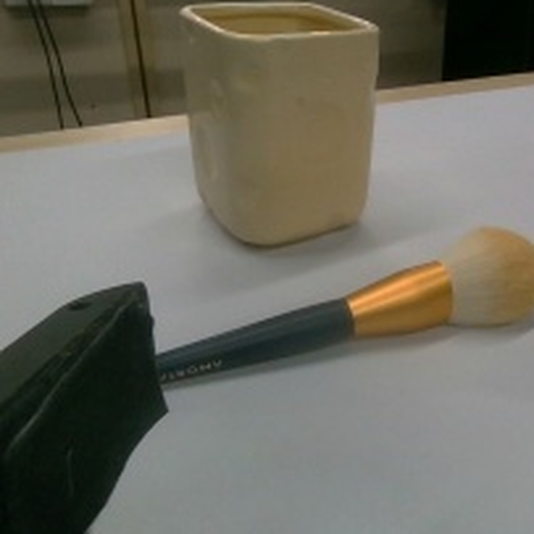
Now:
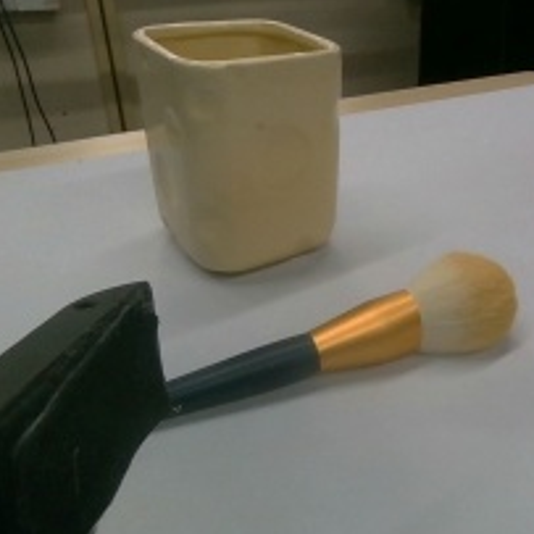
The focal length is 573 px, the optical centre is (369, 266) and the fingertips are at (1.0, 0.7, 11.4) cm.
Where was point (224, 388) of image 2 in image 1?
[259, 347]
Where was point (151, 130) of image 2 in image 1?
[193, 105]
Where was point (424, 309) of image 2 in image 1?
[456, 279]
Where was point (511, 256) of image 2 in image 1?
out of view
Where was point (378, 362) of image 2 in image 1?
[410, 330]
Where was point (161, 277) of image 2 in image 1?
[198, 249]
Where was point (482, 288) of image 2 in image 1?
[513, 261]
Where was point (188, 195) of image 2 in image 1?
[228, 168]
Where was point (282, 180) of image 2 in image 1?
[320, 155]
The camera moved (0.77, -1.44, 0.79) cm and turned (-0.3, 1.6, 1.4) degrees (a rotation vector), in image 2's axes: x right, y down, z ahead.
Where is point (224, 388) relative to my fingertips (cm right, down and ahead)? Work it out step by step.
Match in image 1: (259, 347)
Lens distortion: small
Without the rotation = (259, 347) rotated by (0.3, -1.6, -1.4) degrees = (244, 347)
Parallax in y = 347 - 388 = -41 px
Pixels from centre = 347 - 266 = 81 px
Depth = (focal length · move down - pixels from centre · move ahead) / parallax = (573 · (-1.44) - 81 · 0.79) / (-41) = (-825.12 - 63.99) / (-41) = -889.11 / (-41) = 21.7 cm
Right of the camera = (x - centre x) · depth / focal length = (224 - 369) · 21.7 / 573 = -5.5 cm
Down from the camera = (y - centre y) · depth / focal length = (388 - 266) · 21.7 / 573 = 4.6 cm
From the fingertips = (right, down, depth) - fingertips = (-5.5, 4.6, 21.7) - (1.0, 0.7, 11.4) = (-6.5, 3.9, 10.3) cm
Would closing now pinch that exact spot? no
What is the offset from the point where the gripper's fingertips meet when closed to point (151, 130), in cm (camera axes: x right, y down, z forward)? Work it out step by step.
Match in image 1: (193, 105)
Lens distortion: small
Without the rotation = (193, 105) rotated by (0.3, -1.6, -1.4) degrees = (171, 105)
Parallax in y = 105 - 130 = -25 px
Pixels from centre = 105 - 266 = -161 px
Depth = (focal length · move down - pixels from centre · move ahead) / parallax = (573 · (-1.44) - (-161) · 0.79) / (-25) = (-825.12 - (-127.19)) / (-25) = -697.93 / (-25) = 27.9 cm
Right of the camera = (x - centre x) · depth / focal length = (151 - 369) · 27.9 / 573 = -10.6 cm
Down from the camera = (y - centre y) · depth / focal length = (130 - 266) · 27.9 / 573 = -6.6 cm
From the fingertips = (right, down, depth) - fingertips = (-10.6, -6.6, 27.9) - (1.0, 0.7, 11.4) = (-11.6, -7.3, 16.5) cm
Would closing now pinch that exact spot? no
